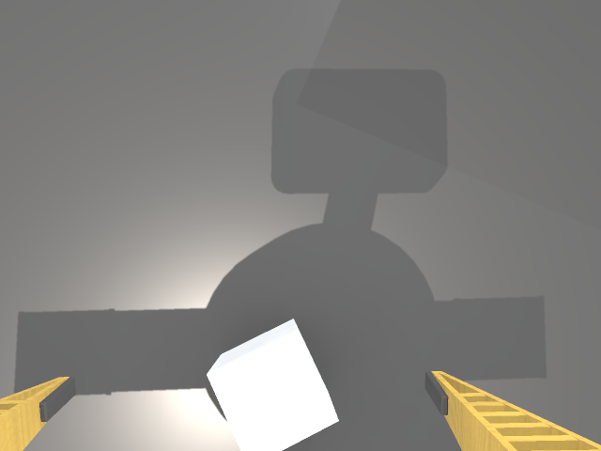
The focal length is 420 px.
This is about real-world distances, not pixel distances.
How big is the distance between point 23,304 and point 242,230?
0.260ft

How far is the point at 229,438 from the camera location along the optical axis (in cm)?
14.3

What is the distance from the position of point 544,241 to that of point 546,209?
1.2cm

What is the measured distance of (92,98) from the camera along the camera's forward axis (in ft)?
0.501

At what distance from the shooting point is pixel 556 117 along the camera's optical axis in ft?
0.523

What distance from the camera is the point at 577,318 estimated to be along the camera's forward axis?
152mm

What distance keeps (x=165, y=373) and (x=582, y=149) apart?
173mm

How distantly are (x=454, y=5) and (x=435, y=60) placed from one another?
24 mm

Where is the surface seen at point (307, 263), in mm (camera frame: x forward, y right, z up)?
(150, 3, -14)

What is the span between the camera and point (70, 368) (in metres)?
0.143

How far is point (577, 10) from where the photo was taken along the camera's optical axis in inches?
6.48

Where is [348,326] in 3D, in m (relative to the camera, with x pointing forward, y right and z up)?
(0.148, 0.017, -0.036)

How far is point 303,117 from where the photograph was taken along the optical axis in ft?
0.510

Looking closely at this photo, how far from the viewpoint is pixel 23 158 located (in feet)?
0.490
